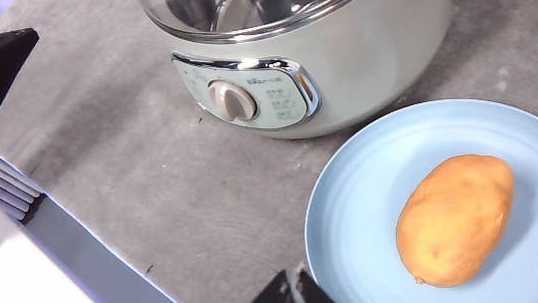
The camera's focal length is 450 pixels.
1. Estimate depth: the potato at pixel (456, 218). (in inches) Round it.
11
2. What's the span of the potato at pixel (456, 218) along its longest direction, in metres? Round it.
0.09
